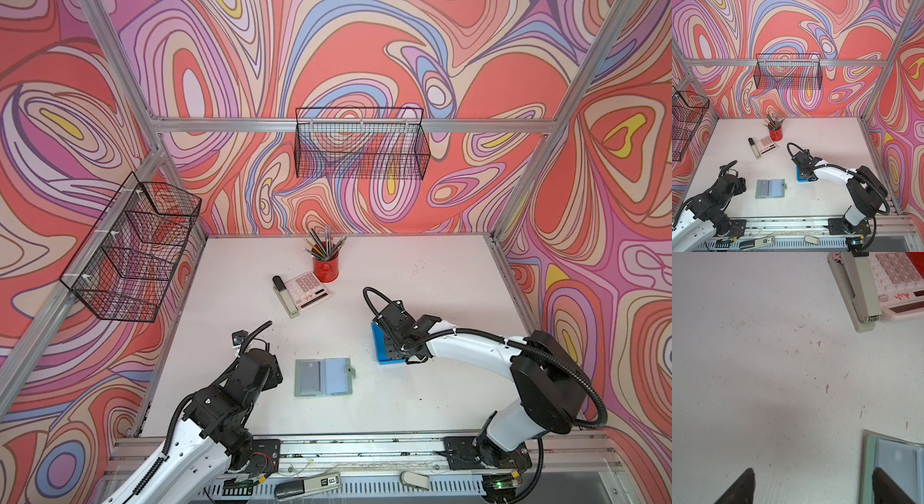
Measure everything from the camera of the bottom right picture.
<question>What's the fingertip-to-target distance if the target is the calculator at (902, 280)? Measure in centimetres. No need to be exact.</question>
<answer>31</answer>
